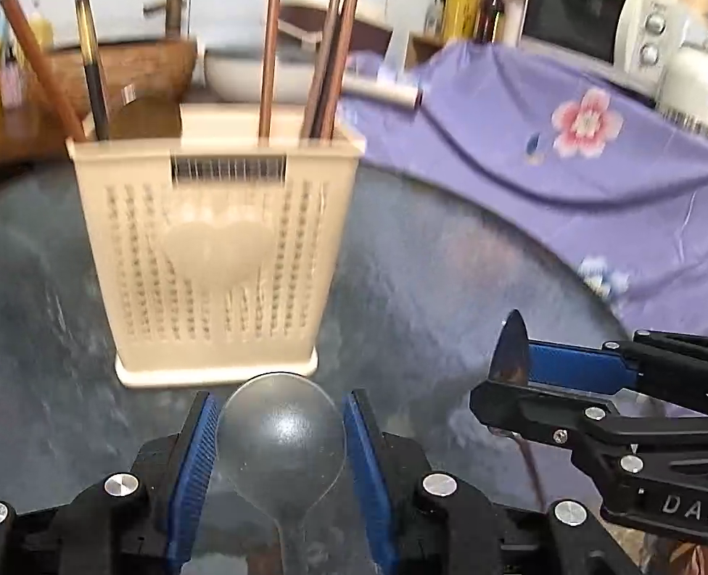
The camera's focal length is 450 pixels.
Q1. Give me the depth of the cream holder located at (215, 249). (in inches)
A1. 8.4 in

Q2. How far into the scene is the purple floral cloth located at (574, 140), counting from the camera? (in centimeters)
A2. 79.9 cm

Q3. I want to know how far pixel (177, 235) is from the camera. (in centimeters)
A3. 20.3 cm

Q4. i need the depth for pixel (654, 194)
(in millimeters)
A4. 655 mm

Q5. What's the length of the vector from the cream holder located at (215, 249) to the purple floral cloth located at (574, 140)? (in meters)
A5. 0.837 m

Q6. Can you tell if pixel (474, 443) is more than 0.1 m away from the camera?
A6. yes

